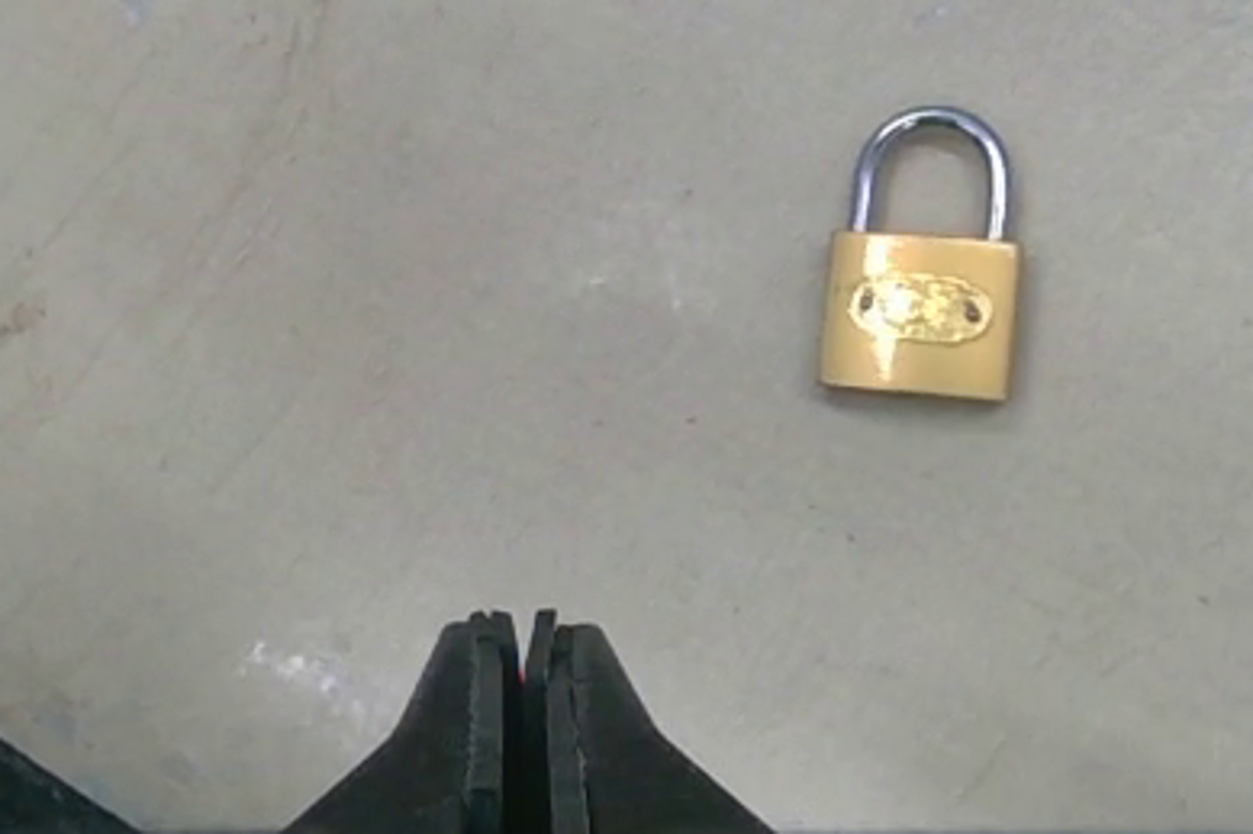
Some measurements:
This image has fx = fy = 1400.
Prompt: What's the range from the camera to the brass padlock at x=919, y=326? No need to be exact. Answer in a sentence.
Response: From where the picture was taken, the brass padlock at x=919, y=326 is about 27 centimeters away.

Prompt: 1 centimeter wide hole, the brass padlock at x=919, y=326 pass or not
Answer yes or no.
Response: No

